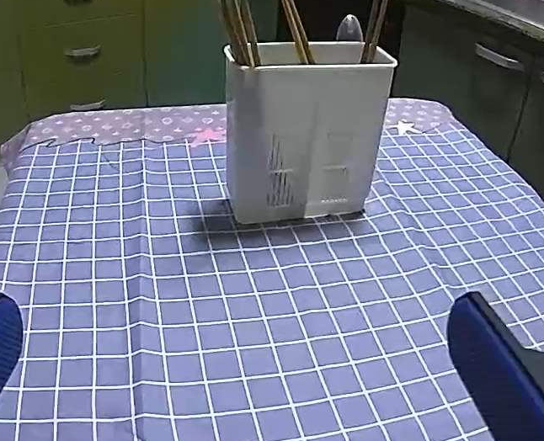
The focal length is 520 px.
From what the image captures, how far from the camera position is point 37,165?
55.6cm

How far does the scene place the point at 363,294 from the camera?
432 millimetres

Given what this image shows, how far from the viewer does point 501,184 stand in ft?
1.926

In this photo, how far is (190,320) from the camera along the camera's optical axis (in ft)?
1.297

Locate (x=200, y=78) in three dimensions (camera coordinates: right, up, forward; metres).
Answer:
(-0.297, 0.587, 2.081)

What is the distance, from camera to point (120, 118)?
0.663 m

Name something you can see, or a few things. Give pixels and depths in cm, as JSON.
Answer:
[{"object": "white plastic utensil holder", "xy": [308, 135], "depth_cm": 45.1}, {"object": "metal spoon", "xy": [350, 29], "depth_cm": 46.6}, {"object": "purple checked cloth", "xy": [281, 345], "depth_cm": 38.2}]

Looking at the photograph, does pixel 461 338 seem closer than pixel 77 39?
Yes

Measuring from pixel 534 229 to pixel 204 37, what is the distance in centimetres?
172.9

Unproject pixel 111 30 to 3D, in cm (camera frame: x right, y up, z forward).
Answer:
(-59.1, 69.5, 175.7)

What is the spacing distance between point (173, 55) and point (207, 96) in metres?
0.261

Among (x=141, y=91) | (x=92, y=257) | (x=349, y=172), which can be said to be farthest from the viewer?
(x=141, y=91)

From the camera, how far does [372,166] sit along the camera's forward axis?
0.494 metres

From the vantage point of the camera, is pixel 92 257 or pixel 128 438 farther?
pixel 92 257

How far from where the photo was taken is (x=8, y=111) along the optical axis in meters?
1.743

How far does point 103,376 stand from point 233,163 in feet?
0.719

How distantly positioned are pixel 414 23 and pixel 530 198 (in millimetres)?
788

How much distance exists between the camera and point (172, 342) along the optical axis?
376 mm
